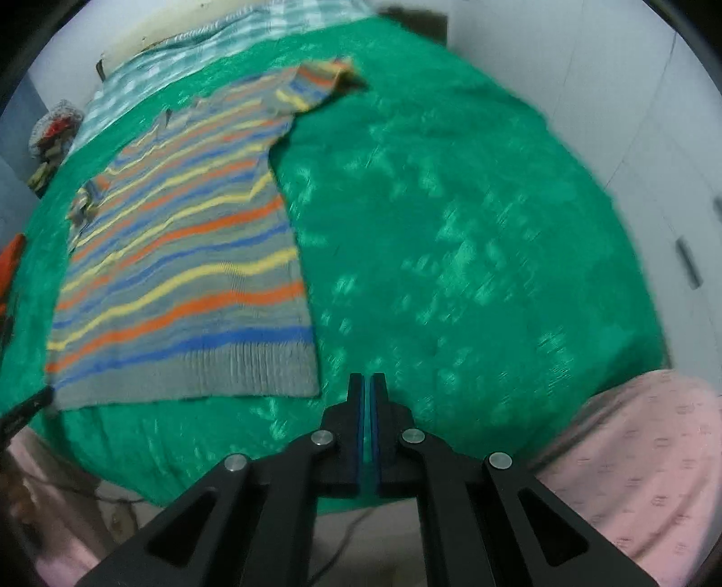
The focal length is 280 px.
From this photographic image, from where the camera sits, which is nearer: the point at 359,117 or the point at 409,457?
the point at 409,457

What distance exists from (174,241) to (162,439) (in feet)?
0.510

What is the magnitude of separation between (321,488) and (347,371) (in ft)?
0.278

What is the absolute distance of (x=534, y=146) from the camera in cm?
20.1

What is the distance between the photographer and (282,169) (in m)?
0.217

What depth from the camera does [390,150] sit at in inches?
8.38

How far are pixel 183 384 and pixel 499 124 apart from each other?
36.0 centimetres

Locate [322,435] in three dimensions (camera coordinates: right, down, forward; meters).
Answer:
(-0.013, 0.038, 0.077)

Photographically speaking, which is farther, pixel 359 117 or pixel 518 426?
pixel 359 117

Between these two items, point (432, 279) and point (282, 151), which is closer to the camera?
point (432, 279)

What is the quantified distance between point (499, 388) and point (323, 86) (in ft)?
1.188

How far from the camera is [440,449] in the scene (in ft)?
0.232

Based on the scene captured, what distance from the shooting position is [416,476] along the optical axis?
66 millimetres

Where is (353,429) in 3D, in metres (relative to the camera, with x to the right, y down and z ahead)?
(-0.004, 0.039, 0.086)

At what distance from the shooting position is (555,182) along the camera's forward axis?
0.182 metres

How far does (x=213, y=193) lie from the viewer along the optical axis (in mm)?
209

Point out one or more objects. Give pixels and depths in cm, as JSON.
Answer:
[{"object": "sweater", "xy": [190, 253], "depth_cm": 18.5}]

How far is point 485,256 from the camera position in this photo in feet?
0.546
